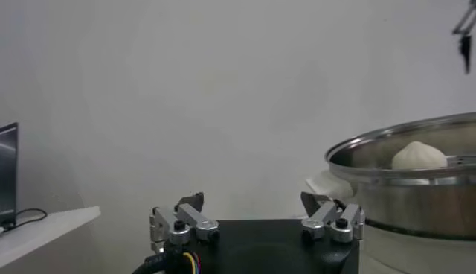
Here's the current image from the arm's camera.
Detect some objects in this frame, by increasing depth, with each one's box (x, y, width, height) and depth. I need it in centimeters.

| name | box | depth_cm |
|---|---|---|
| metal steamer pot | [326, 112, 150, 128] | 23.5 |
| white steamed bun | [392, 141, 56, 28] | 39.3 |
| black monitor | [0, 123, 18, 106] | 61.2 |

